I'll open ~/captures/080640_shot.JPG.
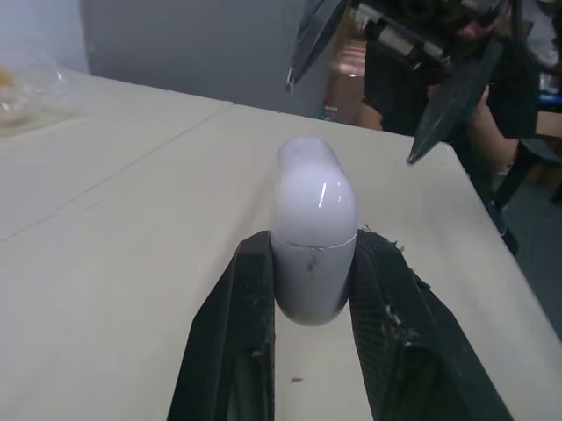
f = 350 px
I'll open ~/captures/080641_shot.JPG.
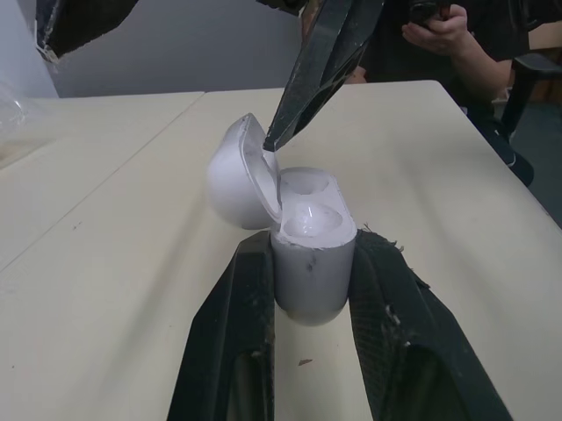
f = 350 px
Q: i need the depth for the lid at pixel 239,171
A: 0.080 metres
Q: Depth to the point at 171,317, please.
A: 0.201 metres
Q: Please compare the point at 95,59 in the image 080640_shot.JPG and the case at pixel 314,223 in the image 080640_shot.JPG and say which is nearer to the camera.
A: the case at pixel 314,223 in the image 080640_shot.JPG
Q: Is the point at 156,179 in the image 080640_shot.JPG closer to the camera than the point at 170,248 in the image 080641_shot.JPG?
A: nope
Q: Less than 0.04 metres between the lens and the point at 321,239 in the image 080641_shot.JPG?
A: nope
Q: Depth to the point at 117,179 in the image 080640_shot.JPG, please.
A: 0.342 metres
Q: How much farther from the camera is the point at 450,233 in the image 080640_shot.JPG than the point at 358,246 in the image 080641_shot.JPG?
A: 0.249 metres
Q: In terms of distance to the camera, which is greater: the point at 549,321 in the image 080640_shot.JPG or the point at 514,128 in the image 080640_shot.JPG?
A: the point at 514,128 in the image 080640_shot.JPG
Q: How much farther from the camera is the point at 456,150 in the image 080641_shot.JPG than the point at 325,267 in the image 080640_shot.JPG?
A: 0.268 metres
